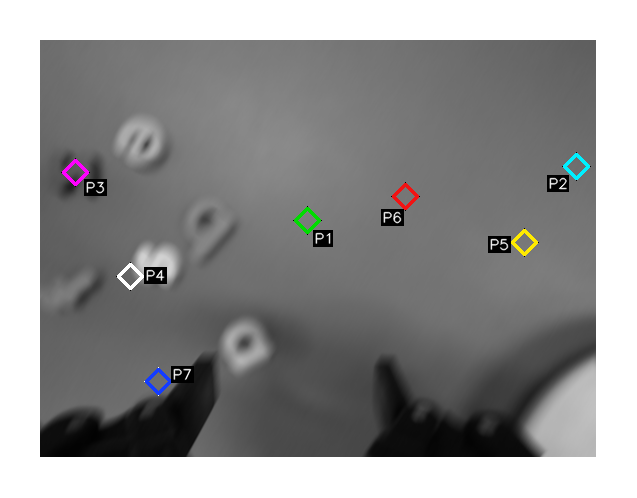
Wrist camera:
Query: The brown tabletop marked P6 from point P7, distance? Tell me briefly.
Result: About 19.0 cm apart.
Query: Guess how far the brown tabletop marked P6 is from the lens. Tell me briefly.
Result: The brown tabletop marked P6 sits about 20.5 cm away.
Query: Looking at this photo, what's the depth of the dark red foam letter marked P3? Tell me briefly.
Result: Approximately 19.6 cm.
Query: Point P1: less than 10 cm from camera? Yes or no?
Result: no
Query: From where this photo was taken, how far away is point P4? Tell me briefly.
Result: Its depth is about 20.5 cm.
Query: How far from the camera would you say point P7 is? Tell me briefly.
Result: I'd say 20.6 cm.
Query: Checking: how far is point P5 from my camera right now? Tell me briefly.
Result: Roughly 20.6 cm.
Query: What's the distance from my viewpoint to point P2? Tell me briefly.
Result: 20.5 cm.
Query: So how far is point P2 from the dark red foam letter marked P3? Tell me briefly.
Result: The distance is about 30.2 cm.
